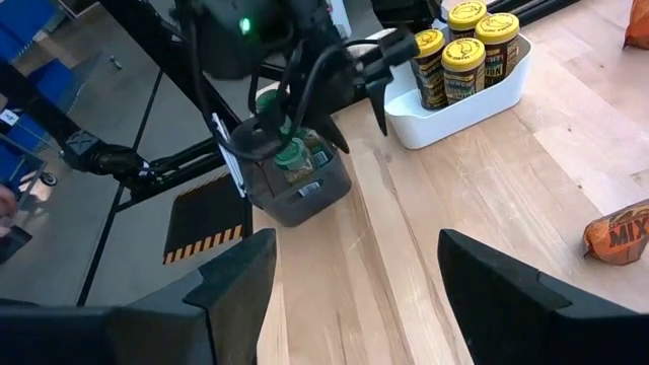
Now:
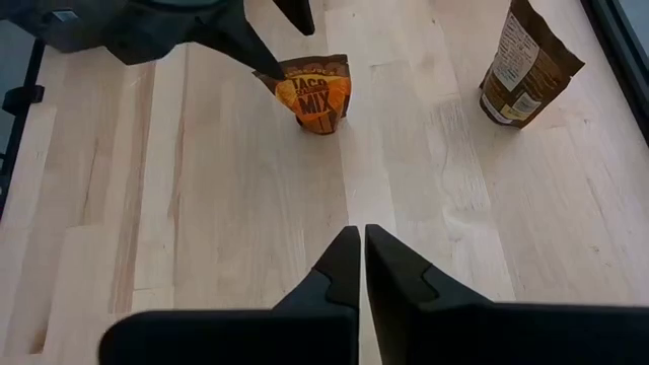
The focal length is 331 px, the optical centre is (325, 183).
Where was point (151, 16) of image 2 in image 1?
moved
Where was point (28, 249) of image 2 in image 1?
out of view
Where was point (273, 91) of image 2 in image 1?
[586, 231]
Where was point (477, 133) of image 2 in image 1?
out of view
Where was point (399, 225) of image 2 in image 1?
out of view
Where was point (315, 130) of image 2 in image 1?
[618, 262]
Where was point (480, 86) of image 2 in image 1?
out of view
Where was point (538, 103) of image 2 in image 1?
out of view
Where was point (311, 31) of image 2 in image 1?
moved
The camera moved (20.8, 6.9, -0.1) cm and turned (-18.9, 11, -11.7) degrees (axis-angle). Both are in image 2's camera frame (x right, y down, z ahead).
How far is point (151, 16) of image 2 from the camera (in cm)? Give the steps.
Same point in image 1: it moved, so can't triangulate
Depth by eye ≈ 15.5 cm
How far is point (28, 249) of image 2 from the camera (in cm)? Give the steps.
Same point in image 1: out of view, so can't triangulate
Depth by eye ≈ 37.4 cm
